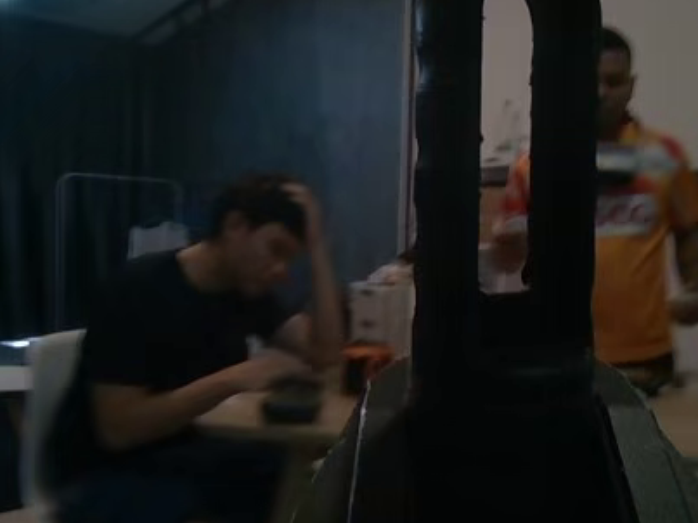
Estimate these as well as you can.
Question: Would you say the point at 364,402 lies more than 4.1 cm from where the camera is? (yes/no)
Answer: Yes.

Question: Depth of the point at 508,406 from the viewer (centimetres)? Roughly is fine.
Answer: 8 cm.

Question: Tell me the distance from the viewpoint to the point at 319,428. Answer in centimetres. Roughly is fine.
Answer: 109 cm.

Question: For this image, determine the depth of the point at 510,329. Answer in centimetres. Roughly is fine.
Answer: 8 cm.

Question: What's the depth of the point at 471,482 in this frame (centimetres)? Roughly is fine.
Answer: 8 cm.

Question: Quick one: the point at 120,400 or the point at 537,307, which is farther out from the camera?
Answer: The point at 120,400.

